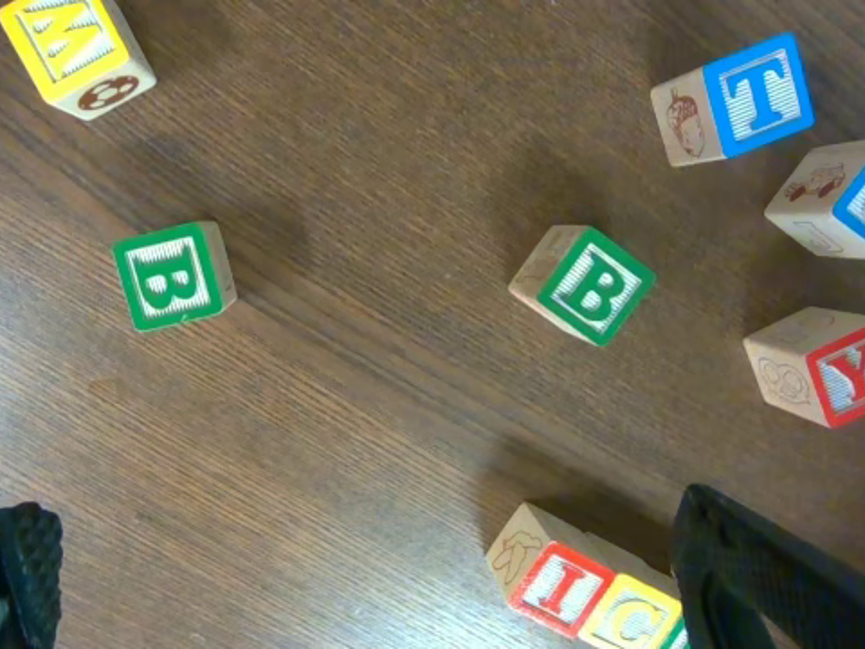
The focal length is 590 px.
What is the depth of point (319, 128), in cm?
21.2
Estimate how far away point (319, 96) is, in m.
0.210
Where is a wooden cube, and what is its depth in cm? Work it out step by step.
Position in the image: (826, 357)
Edges: (806, 309), (848, 420)
Size in the image = √((848 - 806)² + (420 - 309)²) = 119 px
Real size ≈ 4.4 cm
Distance from the camera = focal length × real size / size in the image = 590 × 4.4 / 119 = 21.8 cm
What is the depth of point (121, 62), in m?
0.178
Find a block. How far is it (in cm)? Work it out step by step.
Position in the image: (730, 107)
Edges: (716, 62), (751, 149)
Size in the image = √((751 - 716)² + (149 - 62)²) = 94 px
Real size ≈ 3.0 cm
Distance from the camera = focal length × real size / size in the image = 590 × 3.0 / 94 = 18.8 cm
